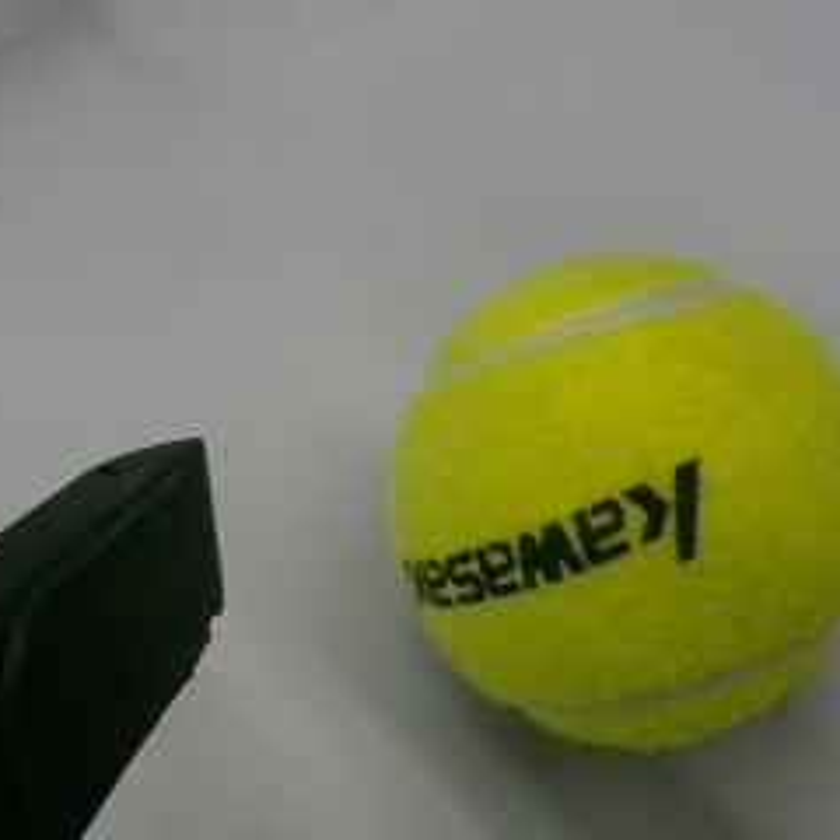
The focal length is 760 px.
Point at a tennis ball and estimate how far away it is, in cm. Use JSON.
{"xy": [631, 491], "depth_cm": 7.6}
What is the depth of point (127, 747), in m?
0.069
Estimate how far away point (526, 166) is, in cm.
17.9
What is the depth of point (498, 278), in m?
0.166
